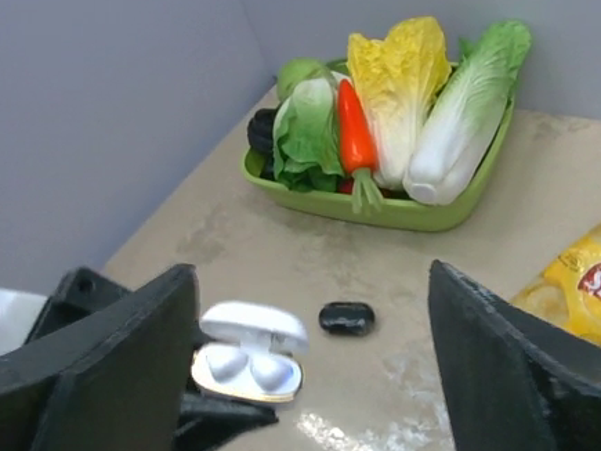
Q: Please give distance of the lid at (265, 325) from the charging case at (250, 365).
A: ~2.1 centimeters.
Q: In this picture, how far from the camera is the lid at (265, 325)?
A: ~25.0 centimeters.
Q: Measured side to side, is the charging case at (250, 365) larger than 2 centimeters? Yes or no?
A: Yes.
